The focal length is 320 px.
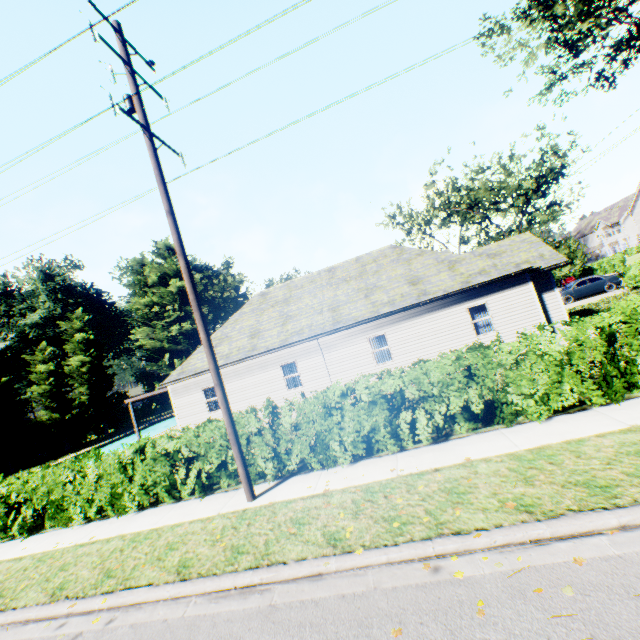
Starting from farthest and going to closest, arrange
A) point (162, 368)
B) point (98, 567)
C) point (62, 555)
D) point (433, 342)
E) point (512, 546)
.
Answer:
1. point (162, 368)
2. point (433, 342)
3. point (62, 555)
4. point (98, 567)
5. point (512, 546)

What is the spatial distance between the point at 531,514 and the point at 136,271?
5417 cm

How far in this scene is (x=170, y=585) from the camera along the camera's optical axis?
493 cm

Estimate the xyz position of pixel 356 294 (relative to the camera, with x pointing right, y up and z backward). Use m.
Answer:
(2.10, 1.47, -18.41)

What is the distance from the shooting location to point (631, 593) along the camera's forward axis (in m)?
2.88

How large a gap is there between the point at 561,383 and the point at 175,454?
30.3 feet

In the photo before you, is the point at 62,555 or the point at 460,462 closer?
the point at 460,462

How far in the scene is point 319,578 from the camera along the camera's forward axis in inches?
168

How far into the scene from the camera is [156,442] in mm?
9414

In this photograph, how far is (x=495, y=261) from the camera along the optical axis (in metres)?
16.0

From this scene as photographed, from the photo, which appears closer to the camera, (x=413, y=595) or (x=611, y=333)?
(x=413, y=595)

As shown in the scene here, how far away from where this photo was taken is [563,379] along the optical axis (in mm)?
6496

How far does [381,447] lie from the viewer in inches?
293

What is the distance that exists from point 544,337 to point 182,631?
25.8 ft

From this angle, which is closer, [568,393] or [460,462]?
[460,462]

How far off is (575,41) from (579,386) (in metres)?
12.1

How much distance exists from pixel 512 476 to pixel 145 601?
5.97m

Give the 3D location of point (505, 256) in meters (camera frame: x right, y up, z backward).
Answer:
(9.58, 3.28, -16.53)

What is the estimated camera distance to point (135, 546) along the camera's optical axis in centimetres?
662

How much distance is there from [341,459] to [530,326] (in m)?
12.5

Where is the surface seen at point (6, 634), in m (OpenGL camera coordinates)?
(-5.09, -5.10, -5.19)

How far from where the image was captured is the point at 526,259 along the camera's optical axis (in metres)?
15.8

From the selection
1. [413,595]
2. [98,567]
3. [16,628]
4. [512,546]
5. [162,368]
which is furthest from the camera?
[162,368]
